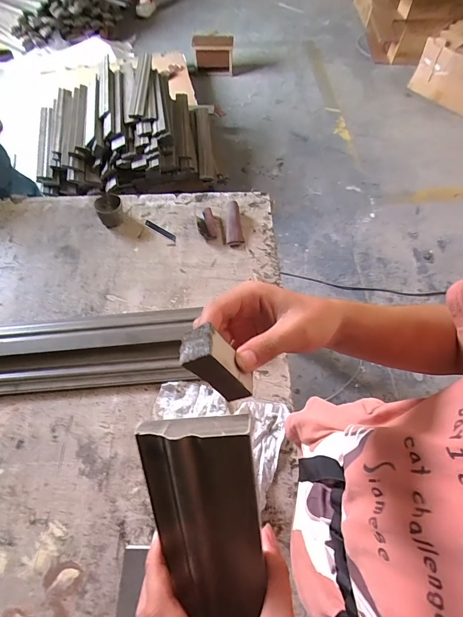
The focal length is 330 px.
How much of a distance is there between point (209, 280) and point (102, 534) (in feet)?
1.717

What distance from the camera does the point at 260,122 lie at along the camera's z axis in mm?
2400

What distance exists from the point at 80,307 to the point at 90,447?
305 millimetres

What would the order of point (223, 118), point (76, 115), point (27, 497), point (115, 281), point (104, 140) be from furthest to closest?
point (223, 118)
point (76, 115)
point (104, 140)
point (115, 281)
point (27, 497)

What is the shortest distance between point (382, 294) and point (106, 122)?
5.825 feet

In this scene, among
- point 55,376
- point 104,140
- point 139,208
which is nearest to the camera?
point 55,376

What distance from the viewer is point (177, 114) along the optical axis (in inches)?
82.93

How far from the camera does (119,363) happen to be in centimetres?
66.2

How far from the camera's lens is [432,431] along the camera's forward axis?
271 mm

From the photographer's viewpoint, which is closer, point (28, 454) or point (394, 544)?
point (394, 544)

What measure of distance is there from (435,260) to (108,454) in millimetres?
1974

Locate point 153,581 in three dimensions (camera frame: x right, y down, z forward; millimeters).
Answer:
(-54, 188, 225)

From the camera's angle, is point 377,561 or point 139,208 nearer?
point 377,561

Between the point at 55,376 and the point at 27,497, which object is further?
the point at 55,376

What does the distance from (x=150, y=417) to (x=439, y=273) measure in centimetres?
181.8

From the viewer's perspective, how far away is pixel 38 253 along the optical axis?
2.689 feet

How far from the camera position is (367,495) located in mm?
312

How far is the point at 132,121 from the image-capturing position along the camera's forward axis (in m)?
1.778

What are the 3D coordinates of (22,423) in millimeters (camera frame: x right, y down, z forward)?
(-402, 221, 629)

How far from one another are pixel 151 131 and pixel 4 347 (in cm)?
150.0

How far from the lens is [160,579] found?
0.742 ft

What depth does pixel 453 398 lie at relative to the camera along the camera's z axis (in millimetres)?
287

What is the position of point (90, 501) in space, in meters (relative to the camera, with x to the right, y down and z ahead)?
(-0.244, 0.335, 0.566)
